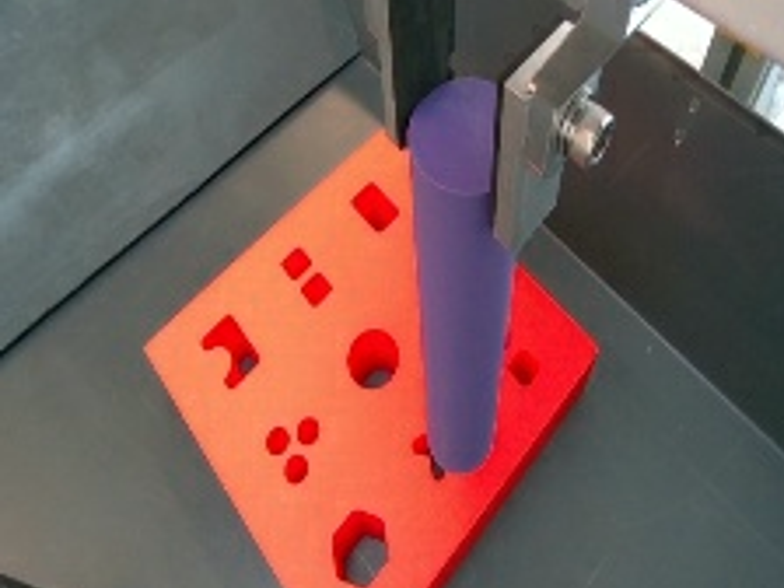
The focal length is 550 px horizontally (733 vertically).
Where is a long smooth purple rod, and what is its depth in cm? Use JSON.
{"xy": [463, 274], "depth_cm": 16.3}
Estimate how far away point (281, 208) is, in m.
0.495
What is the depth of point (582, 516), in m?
0.381
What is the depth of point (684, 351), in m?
0.430
